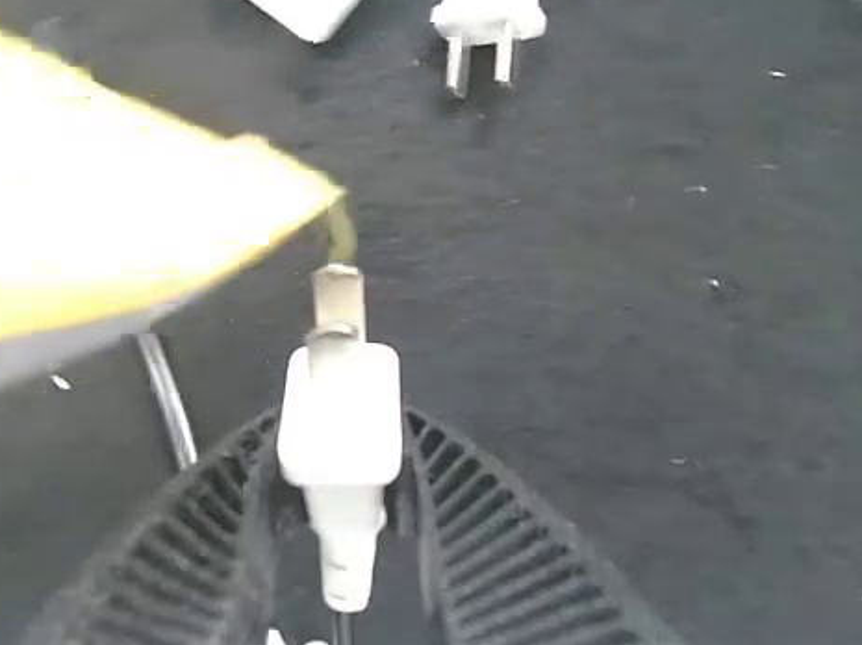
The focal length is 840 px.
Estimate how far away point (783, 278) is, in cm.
21.3
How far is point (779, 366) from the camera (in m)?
0.209
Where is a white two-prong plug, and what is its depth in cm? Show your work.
Position in the image: (336, 406)
Edges: (278, 427), (403, 445)
Apparent size = sqrt((403 - 278)^2 + (445 - 427)^2) = 126 px
Physical size ≈ 1.7 cm
Depth = focal length * physical size / apparent size = 840 * 1.7 / 126 = 11.3 cm
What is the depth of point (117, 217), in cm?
6.2
